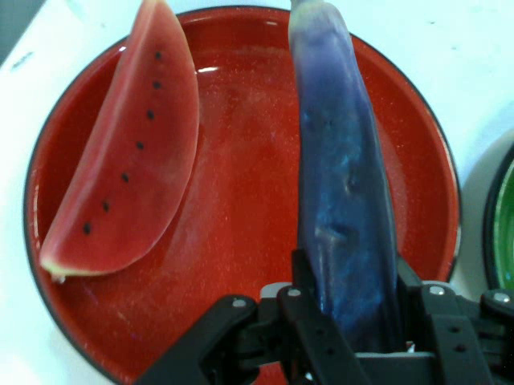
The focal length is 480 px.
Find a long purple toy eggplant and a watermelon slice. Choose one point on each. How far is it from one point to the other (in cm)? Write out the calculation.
Long purple toy eggplant: pixel (347, 236), depth ≈ 15.5 cm
Watermelon slice: pixel (122, 198), depth ≈ 24.4 cm
Offset in the image plane ≈ 9.7 cm
Depth offset = 24.4 - 15.5 = 8.9 cm
Straight-line distance = √(offset in the image plane² + depth offset²) = √(9.7² + 8.9²) = 13.2 cm
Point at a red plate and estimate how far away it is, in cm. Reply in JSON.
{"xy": [227, 242], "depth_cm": 29.8}
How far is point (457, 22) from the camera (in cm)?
34.9
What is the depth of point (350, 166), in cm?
16.1
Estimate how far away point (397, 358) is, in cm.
10.8
